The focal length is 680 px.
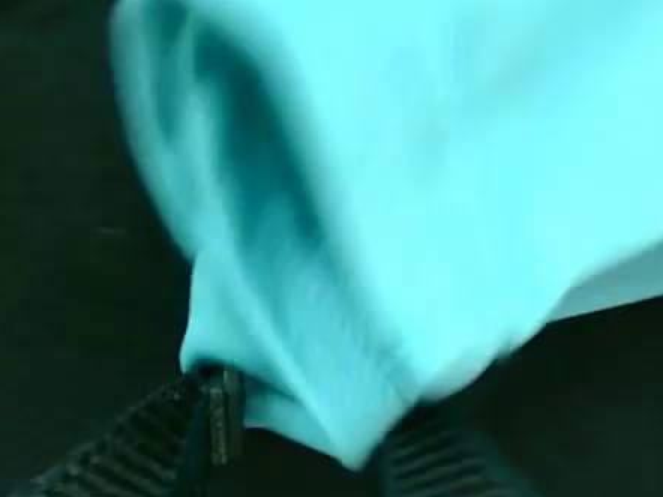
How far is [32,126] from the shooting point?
14.0 cm

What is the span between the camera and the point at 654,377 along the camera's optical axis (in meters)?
0.134

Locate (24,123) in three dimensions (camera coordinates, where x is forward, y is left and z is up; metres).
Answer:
(0.140, 0.064, 0.026)

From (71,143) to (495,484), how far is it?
4.12 inches

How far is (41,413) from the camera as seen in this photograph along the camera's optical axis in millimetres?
148

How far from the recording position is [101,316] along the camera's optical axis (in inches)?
5.68

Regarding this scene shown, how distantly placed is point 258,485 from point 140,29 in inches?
3.81

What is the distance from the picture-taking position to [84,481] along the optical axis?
89 mm

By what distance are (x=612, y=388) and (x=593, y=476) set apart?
18 millimetres

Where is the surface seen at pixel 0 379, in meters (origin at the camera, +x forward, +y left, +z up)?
(0.147, 0.073, -0.029)

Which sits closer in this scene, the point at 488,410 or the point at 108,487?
the point at 108,487

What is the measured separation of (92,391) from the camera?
14.6 centimetres

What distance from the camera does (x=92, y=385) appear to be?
14.6cm

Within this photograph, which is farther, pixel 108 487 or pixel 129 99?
pixel 129 99

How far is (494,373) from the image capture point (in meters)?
0.137

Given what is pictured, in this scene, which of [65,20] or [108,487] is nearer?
[108,487]

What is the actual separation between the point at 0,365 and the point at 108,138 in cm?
5.6
